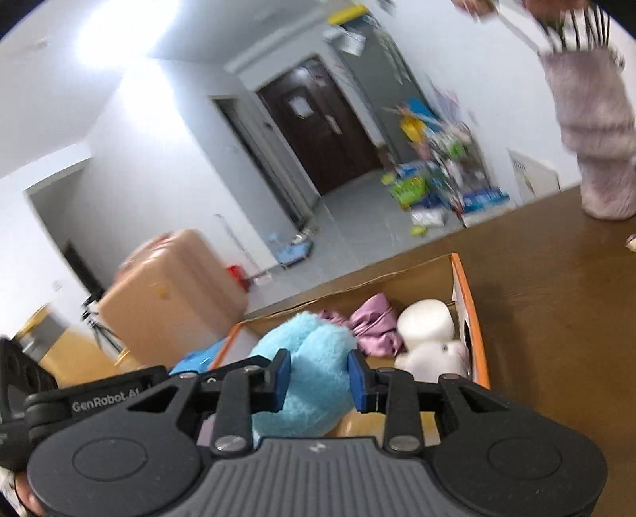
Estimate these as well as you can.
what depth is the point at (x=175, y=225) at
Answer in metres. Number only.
2.81
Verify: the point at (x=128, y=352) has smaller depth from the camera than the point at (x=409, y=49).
Yes.
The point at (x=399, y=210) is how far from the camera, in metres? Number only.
2.66
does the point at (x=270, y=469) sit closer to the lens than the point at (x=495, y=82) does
Yes.
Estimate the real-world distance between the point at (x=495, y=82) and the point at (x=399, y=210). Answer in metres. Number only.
1.87
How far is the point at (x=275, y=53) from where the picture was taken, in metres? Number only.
3.38
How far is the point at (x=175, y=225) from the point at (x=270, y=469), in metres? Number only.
3.22
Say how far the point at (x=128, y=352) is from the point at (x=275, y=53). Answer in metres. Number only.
4.63
